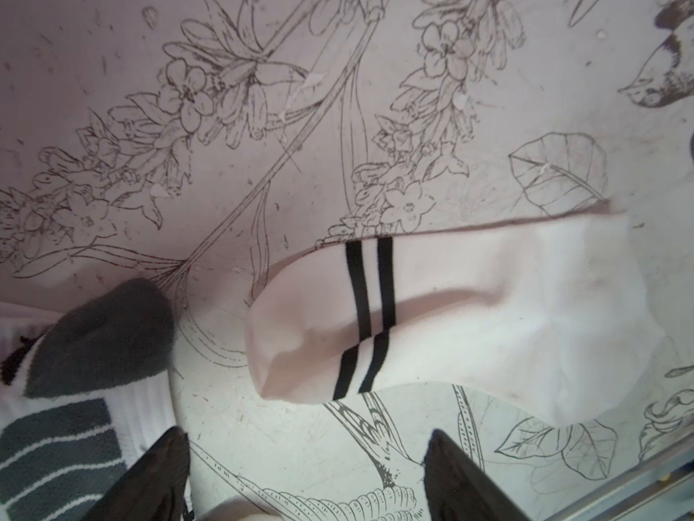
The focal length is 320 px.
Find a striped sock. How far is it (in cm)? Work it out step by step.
Pixel: (510, 311)
Edge pixels: (248, 355), (648, 311)
Span in pixels = √((648 - 248)² + (355 - 311)²) = 402 px
Physical span ≈ 18.9 cm
Distance = focal length · physical span / span in pixels = 320 · 18.9 / 402 = 15.0 cm
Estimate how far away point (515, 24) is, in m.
0.125
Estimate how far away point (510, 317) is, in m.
0.149
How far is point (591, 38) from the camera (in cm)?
12.8
